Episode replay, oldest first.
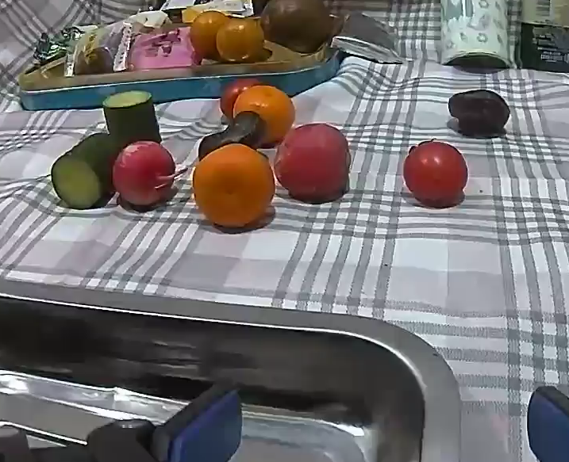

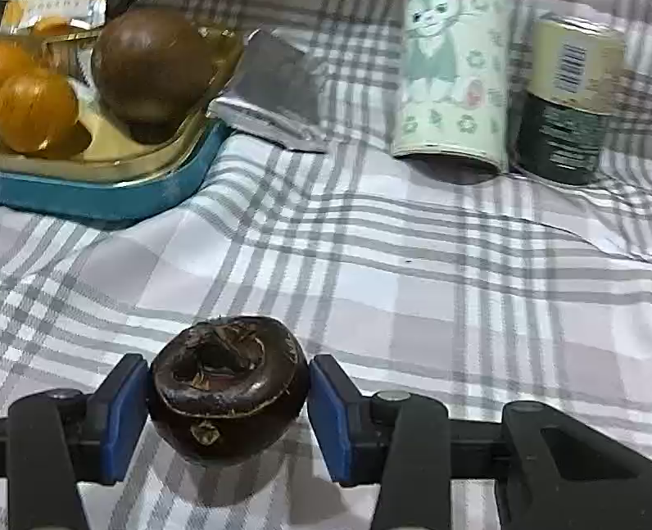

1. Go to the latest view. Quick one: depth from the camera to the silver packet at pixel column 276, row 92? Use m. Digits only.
0.335
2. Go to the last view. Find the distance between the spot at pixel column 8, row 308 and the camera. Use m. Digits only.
0.213
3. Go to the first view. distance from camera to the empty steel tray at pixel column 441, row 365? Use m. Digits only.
0.199
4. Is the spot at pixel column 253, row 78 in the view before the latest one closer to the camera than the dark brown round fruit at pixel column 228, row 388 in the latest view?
no
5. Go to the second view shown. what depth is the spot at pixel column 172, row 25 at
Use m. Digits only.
0.285
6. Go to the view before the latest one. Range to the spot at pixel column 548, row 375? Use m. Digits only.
0.213
